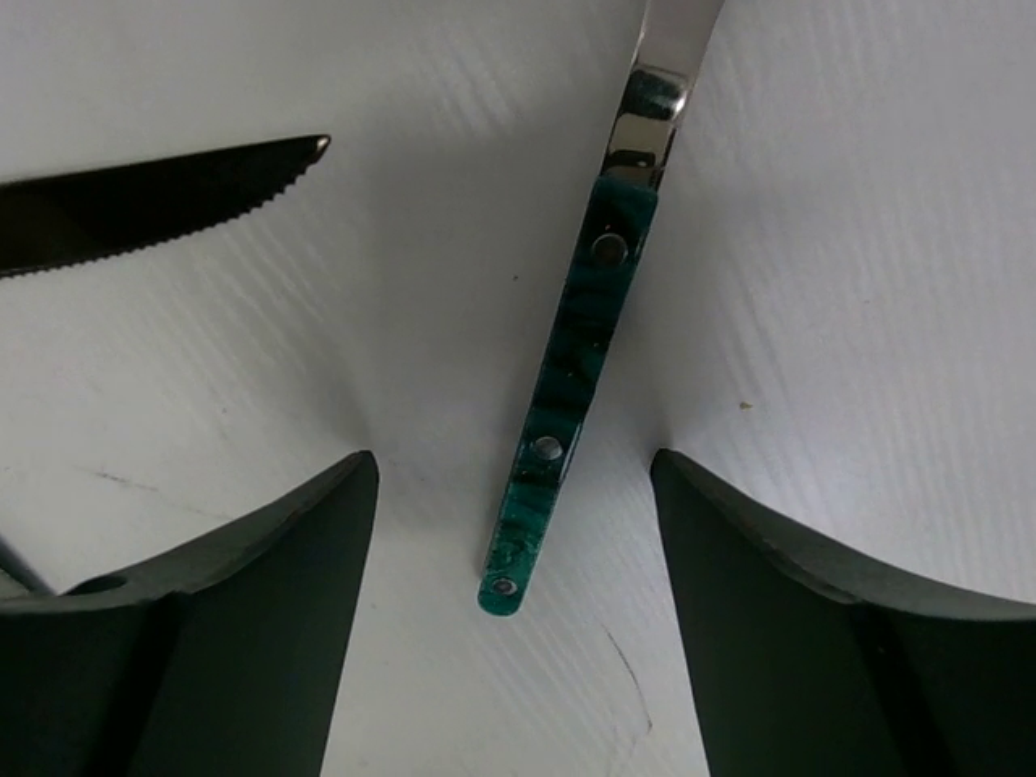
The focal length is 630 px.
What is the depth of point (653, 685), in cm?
18.6
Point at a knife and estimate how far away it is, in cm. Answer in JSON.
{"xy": [677, 25], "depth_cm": 10.7}
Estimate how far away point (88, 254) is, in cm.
13.8
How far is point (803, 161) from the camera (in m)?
0.12
